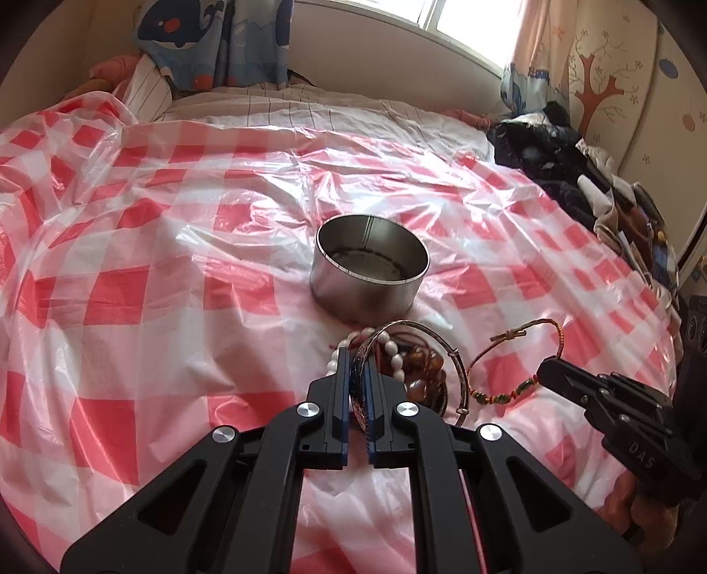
**If I drew a straight line from the spot at pixel (x=568, y=211) to the spot at pixel (x=238, y=302), how long would it be? [m] Round it. Format: JSON**
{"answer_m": 0.79}

**Compare the depth of the spot at pixel (x=452, y=187) and the spot at pixel (x=215, y=309); which is closer to the camera? Format: JSON**
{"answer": "spot at pixel (x=215, y=309)"}

**How far apart, point to point, are the spot at pixel (x=453, y=248) and the spot at pixel (x=452, y=187)? [m] Round it. Format: JSON**
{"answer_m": 0.21}

**Determine whether the spot at pixel (x=568, y=211) or the spot at pixel (x=192, y=287) is closer to the camera. Format: JSON**
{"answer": "spot at pixel (x=192, y=287)"}

**Which sits in front relative to the camera, the spot at pixel (x=453, y=248) or the spot at pixel (x=393, y=348)? Format: JSON**
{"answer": "spot at pixel (x=393, y=348)"}

**I'd like to know the distance between the spot at pixel (x=393, y=348) and the spot at pixel (x=192, y=287). [m] Round it. Format: JSON**
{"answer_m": 0.15}

